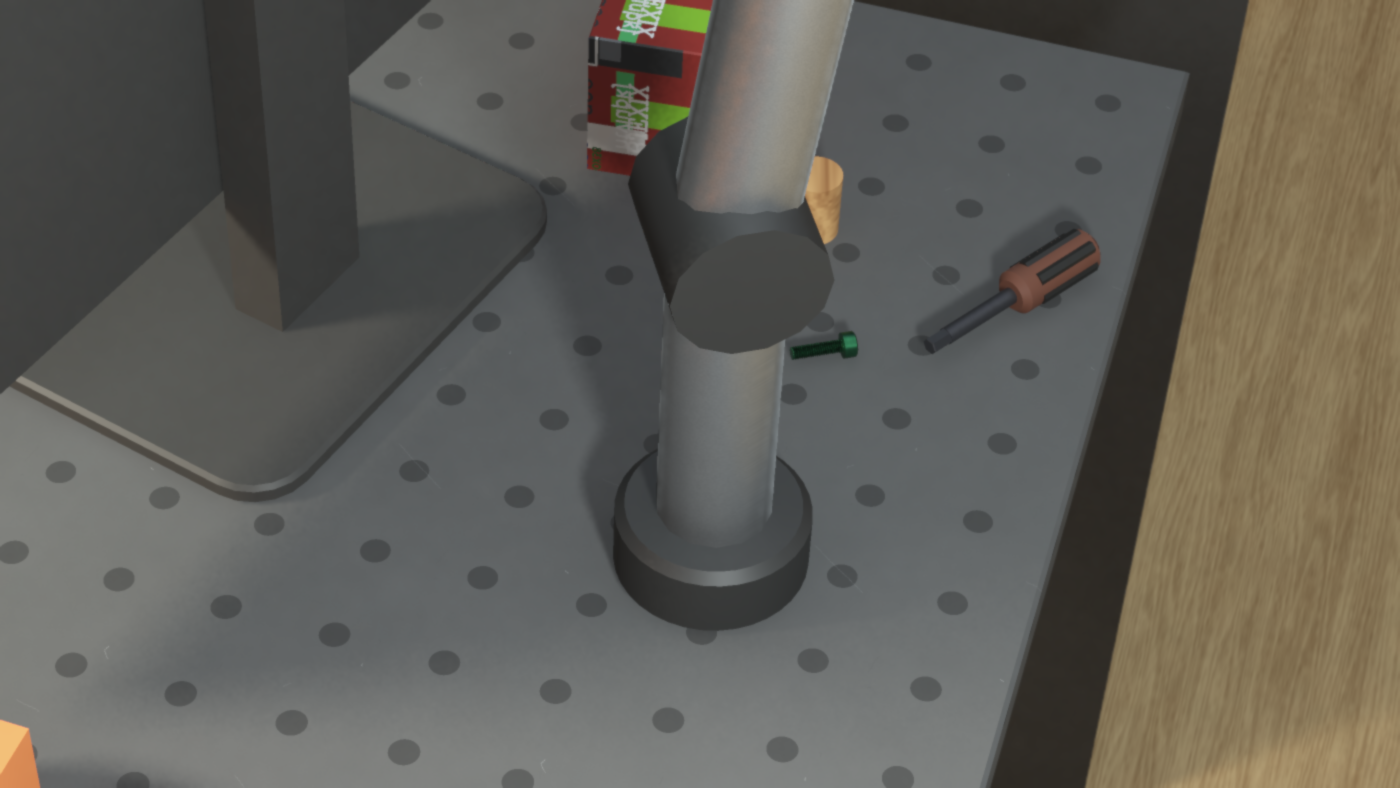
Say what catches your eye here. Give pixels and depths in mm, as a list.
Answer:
- screwdriver [1029,283]: 1346 mm

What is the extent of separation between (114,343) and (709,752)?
32.0 cm

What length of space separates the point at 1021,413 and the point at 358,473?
10.99 inches

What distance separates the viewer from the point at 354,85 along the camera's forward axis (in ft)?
4.754

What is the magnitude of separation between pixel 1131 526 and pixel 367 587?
0.942 meters

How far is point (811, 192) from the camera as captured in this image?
1363mm

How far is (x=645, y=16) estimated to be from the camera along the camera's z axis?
136.9 cm

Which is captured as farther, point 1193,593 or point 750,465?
point 1193,593

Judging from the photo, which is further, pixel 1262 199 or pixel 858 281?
pixel 1262 199

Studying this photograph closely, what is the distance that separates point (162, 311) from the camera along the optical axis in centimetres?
132.9

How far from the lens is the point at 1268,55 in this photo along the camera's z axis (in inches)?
115.64

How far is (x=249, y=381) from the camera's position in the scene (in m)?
1.303

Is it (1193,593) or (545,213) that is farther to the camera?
(1193,593)

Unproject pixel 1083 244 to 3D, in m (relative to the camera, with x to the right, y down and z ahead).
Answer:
(0.167, -0.065, 1.363)

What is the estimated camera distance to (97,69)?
116.8 centimetres

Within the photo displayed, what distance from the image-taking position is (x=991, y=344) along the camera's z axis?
1347 millimetres

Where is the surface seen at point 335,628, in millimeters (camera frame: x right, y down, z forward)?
(-143, 92, 1226)

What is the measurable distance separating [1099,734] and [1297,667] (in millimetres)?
175
